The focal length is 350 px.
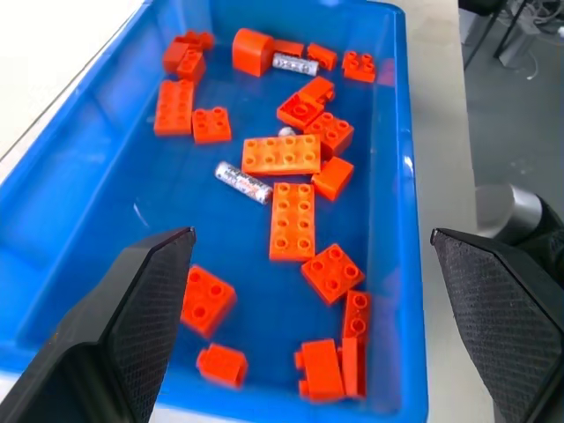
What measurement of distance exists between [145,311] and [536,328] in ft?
0.232

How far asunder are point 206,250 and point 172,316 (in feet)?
0.498

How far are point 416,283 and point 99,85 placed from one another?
238 mm

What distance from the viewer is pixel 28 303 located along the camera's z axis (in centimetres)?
19.8

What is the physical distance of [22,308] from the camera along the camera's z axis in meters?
0.194

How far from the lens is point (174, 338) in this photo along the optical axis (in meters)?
0.084

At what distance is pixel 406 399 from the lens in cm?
12.9

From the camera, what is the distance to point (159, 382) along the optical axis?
0.242 ft

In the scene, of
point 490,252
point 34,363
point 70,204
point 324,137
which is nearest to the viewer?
point 34,363

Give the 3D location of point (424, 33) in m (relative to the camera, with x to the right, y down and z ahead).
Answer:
(0.163, -0.208, 0.397)

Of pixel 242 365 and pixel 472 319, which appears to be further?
pixel 242 365

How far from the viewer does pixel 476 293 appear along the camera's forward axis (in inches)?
3.10

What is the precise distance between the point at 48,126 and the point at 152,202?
0.079 m

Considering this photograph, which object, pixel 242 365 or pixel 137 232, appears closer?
pixel 242 365

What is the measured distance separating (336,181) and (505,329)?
18.6 cm

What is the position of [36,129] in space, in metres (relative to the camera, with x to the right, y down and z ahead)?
(-0.208, -0.071, 0.288)

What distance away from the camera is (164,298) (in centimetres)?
7.7

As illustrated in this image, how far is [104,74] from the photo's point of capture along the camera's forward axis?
0.242 meters

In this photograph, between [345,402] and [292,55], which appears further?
[292,55]

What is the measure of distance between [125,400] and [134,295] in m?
0.018

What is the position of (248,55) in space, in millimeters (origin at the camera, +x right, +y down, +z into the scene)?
(-32, -146, 319)

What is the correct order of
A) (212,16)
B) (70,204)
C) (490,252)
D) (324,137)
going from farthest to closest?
(212,16) > (324,137) > (70,204) > (490,252)

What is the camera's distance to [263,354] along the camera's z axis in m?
0.194
